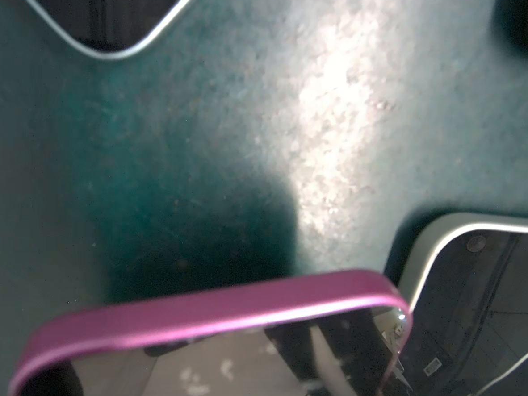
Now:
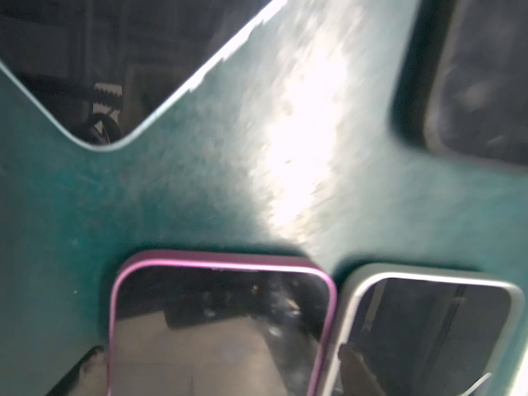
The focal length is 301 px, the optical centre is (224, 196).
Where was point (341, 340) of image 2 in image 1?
[409, 306]
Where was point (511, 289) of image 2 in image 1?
out of view
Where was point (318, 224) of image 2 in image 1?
[387, 163]
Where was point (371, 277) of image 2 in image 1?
[454, 230]
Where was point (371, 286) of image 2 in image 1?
[452, 241]
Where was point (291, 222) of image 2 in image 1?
[352, 160]
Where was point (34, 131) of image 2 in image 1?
[30, 44]
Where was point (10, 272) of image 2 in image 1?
[20, 222]
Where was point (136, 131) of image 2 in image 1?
[155, 31]
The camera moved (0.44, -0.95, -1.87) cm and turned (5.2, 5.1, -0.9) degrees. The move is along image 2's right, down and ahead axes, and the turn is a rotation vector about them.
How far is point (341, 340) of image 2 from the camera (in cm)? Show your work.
In image 1: (409, 306)
Lens distortion: small, but non-square pixels can throw off triangulation
Depth by eye: about 11.1 cm
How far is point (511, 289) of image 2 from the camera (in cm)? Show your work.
In image 1: out of view, so can't triangulate
Depth by eye: about 11.8 cm
